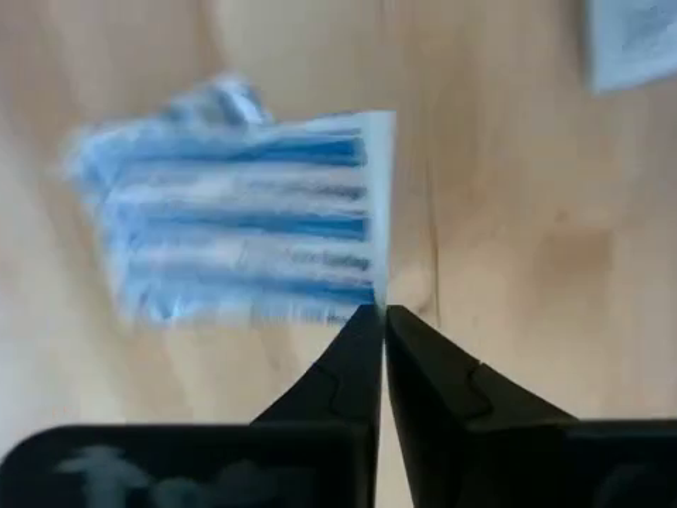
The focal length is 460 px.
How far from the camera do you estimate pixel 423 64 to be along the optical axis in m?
0.105

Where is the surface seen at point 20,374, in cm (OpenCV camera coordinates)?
(-11.2, 4.3, 16.3)

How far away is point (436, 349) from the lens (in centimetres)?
8.3

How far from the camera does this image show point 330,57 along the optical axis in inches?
4.23

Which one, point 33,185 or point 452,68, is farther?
point 33,185

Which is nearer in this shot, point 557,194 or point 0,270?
point 557,194

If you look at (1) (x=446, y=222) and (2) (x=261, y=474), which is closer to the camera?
(2) (x=261, y=474)

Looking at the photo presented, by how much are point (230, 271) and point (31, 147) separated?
0.213 feet

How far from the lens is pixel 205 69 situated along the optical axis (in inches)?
4.46

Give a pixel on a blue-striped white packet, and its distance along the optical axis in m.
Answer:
[239, 212], 0.125 m

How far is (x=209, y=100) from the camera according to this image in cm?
11.6

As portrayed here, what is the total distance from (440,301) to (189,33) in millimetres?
93

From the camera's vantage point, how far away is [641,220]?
0.361 feet

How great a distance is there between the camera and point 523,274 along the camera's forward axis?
120 mm

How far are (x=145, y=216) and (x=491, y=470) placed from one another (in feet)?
0.367

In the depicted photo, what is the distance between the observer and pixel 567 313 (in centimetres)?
12.2

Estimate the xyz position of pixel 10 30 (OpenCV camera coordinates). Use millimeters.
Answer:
(-83, -57, 117)

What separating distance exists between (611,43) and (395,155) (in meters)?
0.051
